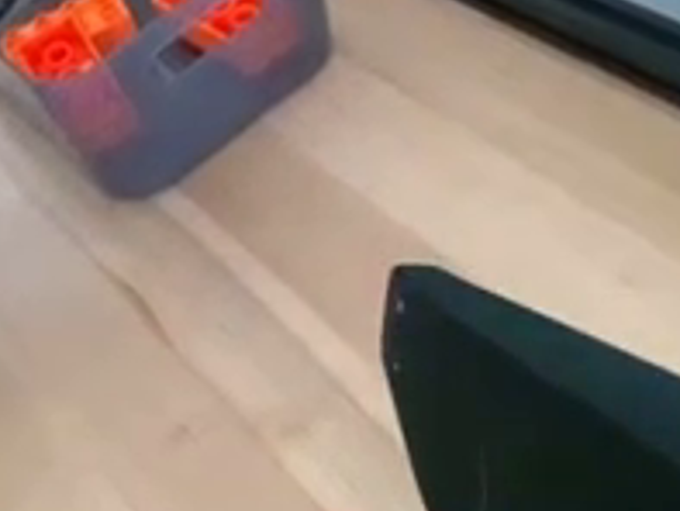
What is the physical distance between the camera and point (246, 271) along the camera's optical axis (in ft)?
1.42

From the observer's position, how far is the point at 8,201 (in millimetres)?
483

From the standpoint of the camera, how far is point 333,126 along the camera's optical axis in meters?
0.47

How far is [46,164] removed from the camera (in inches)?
19.39

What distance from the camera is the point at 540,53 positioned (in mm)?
467

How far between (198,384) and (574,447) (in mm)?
326

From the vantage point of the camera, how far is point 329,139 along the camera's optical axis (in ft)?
1.52

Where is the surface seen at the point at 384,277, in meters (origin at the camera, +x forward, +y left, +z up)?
(0.417, -0.013, -0.007)

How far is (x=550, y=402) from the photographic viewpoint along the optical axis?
3.51 inches

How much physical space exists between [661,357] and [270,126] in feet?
0.58

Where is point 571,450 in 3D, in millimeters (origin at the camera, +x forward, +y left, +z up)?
(88, -15, -13)

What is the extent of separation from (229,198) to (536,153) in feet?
0.38

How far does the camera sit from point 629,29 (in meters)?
0.44

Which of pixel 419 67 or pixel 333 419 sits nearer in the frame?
pixel 333 419

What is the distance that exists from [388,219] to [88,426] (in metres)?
0.13

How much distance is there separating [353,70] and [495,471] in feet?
1.31

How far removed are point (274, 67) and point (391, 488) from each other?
0.606 feet

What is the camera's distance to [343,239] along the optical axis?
43.0cm

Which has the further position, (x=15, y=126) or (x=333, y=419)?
(x=15, y=126)

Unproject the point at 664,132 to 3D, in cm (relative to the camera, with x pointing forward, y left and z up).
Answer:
(42.9, -10.9, 4.5)
